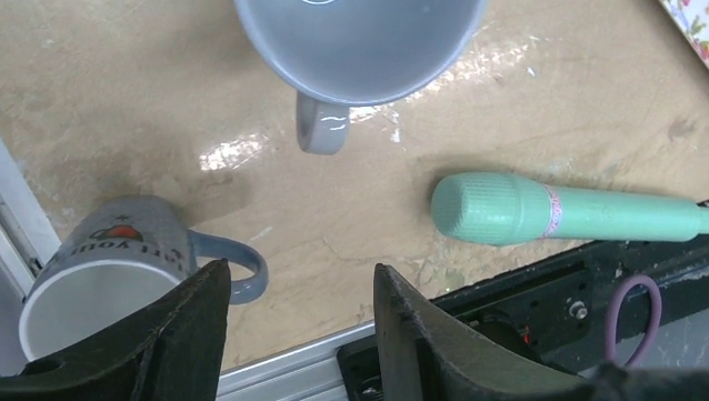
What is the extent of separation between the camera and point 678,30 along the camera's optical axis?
0.30 meters

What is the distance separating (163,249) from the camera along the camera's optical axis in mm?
192

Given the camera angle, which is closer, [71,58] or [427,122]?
[71,58]

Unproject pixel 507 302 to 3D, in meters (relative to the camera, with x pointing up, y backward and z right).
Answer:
(-0.074, -0.355, 0.111)

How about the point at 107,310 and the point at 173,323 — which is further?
the point at 107,310

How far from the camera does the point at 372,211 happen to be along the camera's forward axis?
299mm

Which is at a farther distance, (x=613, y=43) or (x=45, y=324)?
(x=613, y=43)

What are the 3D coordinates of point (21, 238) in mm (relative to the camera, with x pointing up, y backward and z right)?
(-22, -264, -193)

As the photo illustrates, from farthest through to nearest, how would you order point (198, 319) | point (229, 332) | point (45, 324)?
1. point (229, 332)
2. point (45, 324)
3. point (198, 319)

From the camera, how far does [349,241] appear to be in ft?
1.00

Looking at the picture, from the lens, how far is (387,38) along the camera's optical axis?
0.612ft

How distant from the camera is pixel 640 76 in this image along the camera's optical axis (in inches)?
12.30

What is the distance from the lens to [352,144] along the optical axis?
27.6 cm

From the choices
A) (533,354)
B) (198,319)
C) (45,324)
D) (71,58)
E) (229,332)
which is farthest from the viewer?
(533,354)

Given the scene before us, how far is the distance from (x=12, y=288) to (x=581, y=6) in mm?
379

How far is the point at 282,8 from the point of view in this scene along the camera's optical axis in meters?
0.21

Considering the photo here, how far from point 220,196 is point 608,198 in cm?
24.4

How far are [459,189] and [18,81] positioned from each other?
0.23 meters

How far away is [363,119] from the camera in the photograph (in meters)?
0.27

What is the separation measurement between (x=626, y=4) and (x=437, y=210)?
0.16m

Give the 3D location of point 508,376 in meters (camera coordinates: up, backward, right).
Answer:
(-0.024, -0.068, 0.021)

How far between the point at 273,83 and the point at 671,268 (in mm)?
353

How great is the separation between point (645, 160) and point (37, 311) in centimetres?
37.3
